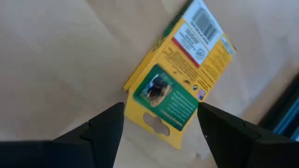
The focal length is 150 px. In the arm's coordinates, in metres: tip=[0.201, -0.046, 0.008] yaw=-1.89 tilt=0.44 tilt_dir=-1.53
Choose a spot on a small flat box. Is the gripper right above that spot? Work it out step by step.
Small flat box: pixel (180, 79)
Spot straight below the gripper: (154, 102)
Offset right in the image ~ 0.025 m
Offset up in the image ~ 0.017 m
Image right, in the arm's axes = (cos(yaw), sin(yaw)) = (cos(-1.89), sin(-1.89)) = (-0.314, -0.949)
Image up, in the arm's axes = (-sin(yaw), cos(yaw)) = (0.949, -0.314)
Move = offset right * image right + offset up * image up = 0.025 * (-0.314, -0.949) + 0.017 * (0.949, -0.314) = (0.008, -0.029) m
Goal = tip + move = (0.201, -0.046) + (0.008, -0.029) = (0.209, -0.075) m
Length of the move = sqrt(0.008**2 + (-0.029)**2) = 0.030 m
Lined up (within 0.02 m)? 0.030 >= 0.02, so no
